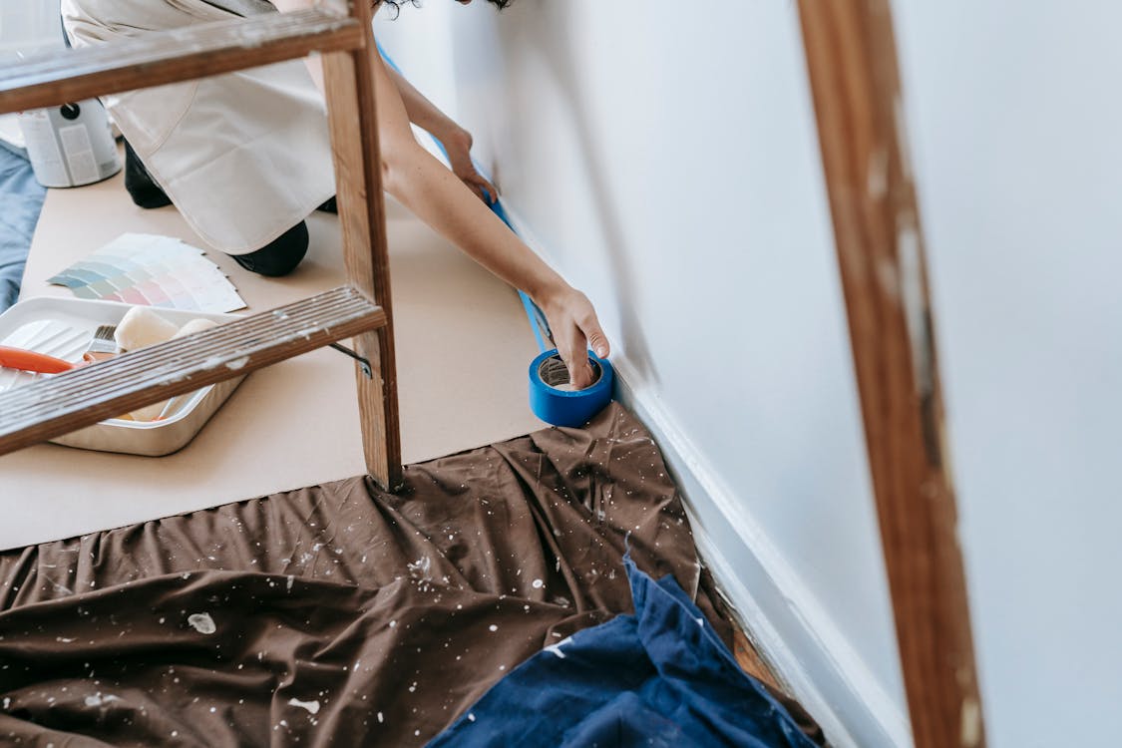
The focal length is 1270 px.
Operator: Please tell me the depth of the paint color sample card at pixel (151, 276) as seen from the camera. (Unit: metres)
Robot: 1.893 m from the camera.
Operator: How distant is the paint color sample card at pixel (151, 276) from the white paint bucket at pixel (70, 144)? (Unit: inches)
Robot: My estimate is 16.1 in.
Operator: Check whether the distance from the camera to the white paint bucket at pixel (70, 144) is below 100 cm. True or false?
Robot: false
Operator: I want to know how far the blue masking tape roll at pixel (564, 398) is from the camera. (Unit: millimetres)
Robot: 1598 mm from the camera.
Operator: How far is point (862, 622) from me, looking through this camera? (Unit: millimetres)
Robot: Approximately 1262 mm.
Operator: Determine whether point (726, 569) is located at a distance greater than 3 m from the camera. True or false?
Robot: false
